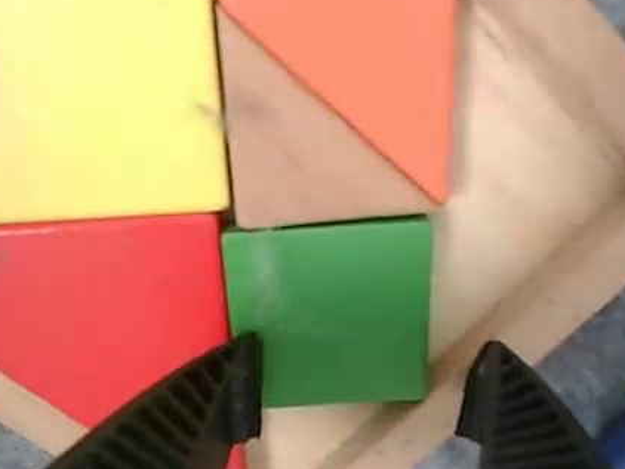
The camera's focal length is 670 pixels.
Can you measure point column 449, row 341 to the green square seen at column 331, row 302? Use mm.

about 30 mm

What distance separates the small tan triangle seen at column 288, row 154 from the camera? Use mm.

about 114 mm

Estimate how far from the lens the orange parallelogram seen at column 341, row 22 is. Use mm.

about 109 mm

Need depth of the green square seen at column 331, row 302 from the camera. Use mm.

about 124 mm

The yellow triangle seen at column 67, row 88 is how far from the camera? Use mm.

about 108 mm

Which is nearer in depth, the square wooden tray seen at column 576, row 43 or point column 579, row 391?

the square wooden tray seen at column 576, row 43

